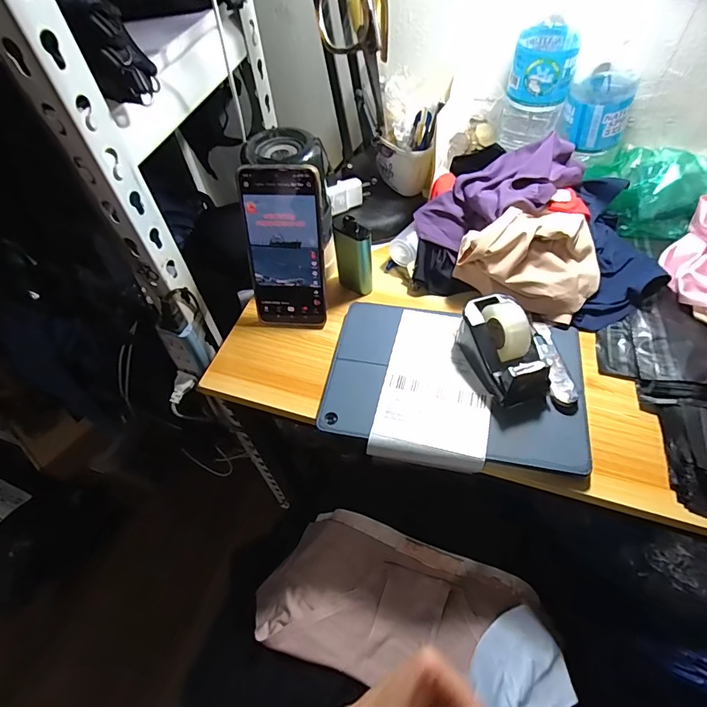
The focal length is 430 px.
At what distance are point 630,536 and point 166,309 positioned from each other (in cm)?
56.9

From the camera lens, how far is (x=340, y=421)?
0.403m

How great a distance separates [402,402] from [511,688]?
10.02 inches

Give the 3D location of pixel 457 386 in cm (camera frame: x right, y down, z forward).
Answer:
(10.0, 3.2, 41.5)

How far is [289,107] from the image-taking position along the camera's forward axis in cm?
58.8

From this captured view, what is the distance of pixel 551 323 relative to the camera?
1.477ft

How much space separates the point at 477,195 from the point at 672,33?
0.223 meters

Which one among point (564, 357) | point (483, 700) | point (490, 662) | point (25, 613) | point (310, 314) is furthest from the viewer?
point (25, 613)

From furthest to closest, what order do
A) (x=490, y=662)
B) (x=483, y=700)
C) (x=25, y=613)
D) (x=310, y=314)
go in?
(x=25, y=613) > (x=310, y=314) > (x=490, y=662) > (x=483, y=700)

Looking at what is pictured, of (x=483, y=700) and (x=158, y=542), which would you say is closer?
(x=483, y=700)

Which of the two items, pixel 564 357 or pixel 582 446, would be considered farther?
pixel 564 357

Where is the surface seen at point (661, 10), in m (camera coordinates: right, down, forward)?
(0.285, -0.317, 0.401)

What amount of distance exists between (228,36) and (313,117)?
0.180m

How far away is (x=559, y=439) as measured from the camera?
38.1 cm

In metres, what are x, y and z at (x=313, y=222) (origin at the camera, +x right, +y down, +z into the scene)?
(-0.039, -0.126, 0.416)

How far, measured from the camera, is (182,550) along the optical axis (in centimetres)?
103.6

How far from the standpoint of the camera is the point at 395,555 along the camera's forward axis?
468 millimetres

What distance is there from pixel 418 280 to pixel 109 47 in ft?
1.105

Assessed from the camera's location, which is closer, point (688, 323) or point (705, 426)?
point (705, 426)

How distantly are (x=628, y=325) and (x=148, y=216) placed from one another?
1.577 ft

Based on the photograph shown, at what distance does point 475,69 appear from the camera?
485 mm

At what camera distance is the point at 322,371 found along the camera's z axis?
45.5cm

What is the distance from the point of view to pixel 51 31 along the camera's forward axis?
27.1 centimetres
